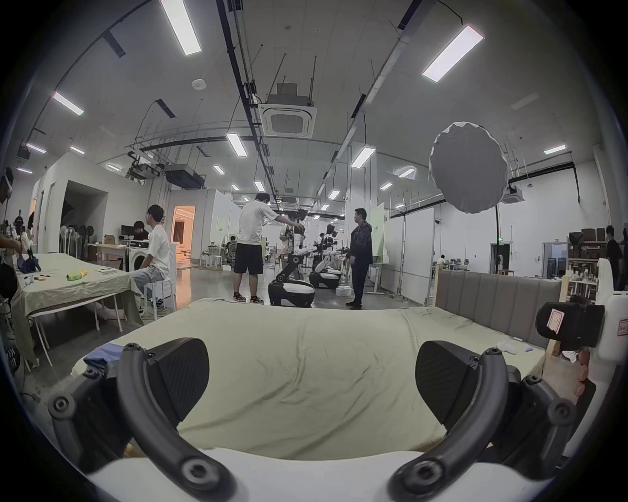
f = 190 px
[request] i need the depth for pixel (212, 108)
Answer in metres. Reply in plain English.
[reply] Somewhere near 4.25 metres.
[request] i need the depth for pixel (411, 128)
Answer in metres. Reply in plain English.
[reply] Somewhere near 4.92 metres.
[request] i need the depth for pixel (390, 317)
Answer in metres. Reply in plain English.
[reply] Somewhere near 1.19 metres.
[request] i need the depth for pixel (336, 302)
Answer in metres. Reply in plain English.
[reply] Somewhere near 3.27 metres.
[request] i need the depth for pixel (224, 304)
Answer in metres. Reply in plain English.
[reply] Somewhere near 1.19 metres.
